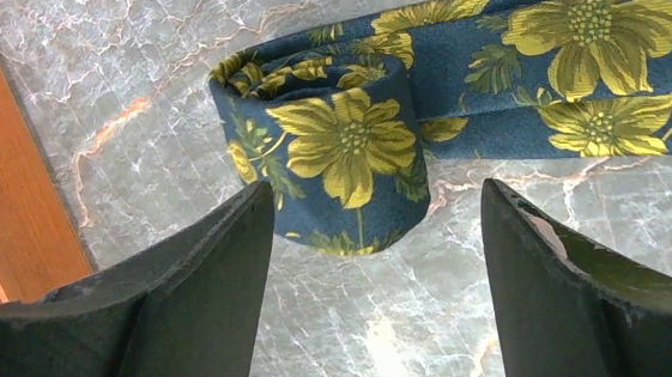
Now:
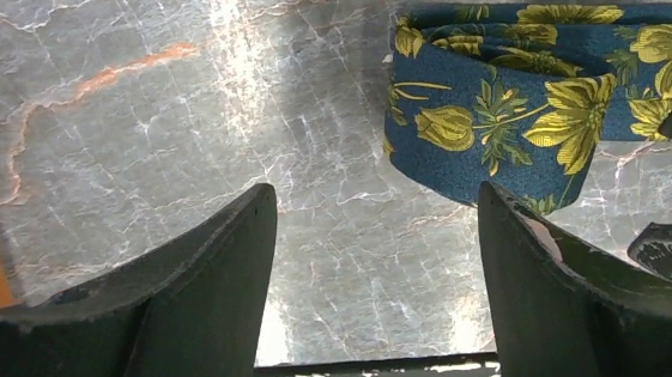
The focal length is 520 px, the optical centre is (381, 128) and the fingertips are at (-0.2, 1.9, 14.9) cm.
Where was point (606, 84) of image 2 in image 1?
[346, 102]
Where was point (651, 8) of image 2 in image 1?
out of view
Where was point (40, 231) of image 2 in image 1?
[104, 247]
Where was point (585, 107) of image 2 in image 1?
[327, 131]
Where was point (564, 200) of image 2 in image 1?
[366, 238]
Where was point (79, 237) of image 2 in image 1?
[124, 253]
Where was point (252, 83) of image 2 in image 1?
[188, 125]
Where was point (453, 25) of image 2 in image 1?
[308, 50]
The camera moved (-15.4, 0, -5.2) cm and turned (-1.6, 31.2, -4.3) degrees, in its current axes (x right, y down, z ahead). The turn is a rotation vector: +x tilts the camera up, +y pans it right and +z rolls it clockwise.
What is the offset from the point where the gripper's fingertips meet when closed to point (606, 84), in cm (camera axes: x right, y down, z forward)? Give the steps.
Same point in image 1: (346, 102)
Lens distortion: small
With the camera's turn undone = (346, 102) rotated by (1.6, -31.2, 4.3) degrees = (20, 64)
Disparity in x = 20 - 606 = -586 px
Pixels from centre = 20 - 381 = -361 px
Depth = (focal length * move right - pixels from centre * move ahead) / disparity = (520 * (-15.4) - (-361) * (-5.2)) / (-586) = (-8008 - 1877.2) / (-586) = -9885.2 / (-586) = 16.9 cm
Right of the camera = (x - centre x) * depth / focal length = (606 - 381) * 16.9 / 520 = 7.3 cm
Down from the camera = (y - centre y) * depth / focal length = (84 - 128) * 16.9 / 520 = -1.4 cm
From the fingertips = (right, down, depth) - fingertips = (7.3, -1.4, 16.9) - (-0.2, 1.9, 14.9) = (7.5, -3.3, 2.0) cm
If I closed now, would that point be between the fingertips? no
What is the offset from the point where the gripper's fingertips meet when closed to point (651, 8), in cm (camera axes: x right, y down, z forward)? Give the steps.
Same point in image 1: out of view, so can't triangulate
Estimated depth: about 21.6 cm
Right of the camera = (x - centre x) * depth / focal length = (651 - 381) * 21.6 / 520 = 11.2 cm
Down from the camera = (y - centre y) * depth / focal length = (8 - 128) * 21.6 / 520 = -5.0 cm
From the fingertips = (right, down, depth) - fingertips = (11.2, -5.0, 21.6) - (-0.2, 1.9, 14.9) = (11.4, -6.9, 6.7) cm
If I closed now, would that point be between the fingertips? no
